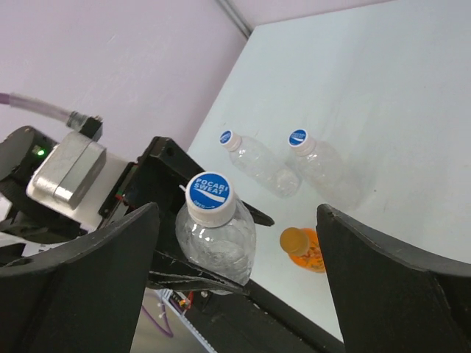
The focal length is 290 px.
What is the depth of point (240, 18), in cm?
94.9
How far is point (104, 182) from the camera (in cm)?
22.2
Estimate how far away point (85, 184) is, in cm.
18.4
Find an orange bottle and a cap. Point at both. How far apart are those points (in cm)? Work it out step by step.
Orange bottle: pixel (299, 243), depth ≈ 41.9 cm
Cap: pixel (210, 195), depth ≈ 17.0 cm
Gap across the image ≈ 13.5 cm
Depth gap = 41.9 − 17.0 = 24.9 cm
Straight-line distance = √(gap across the image² + depth gap²) = √(13.5² + 24.9²) = 28.3 cm
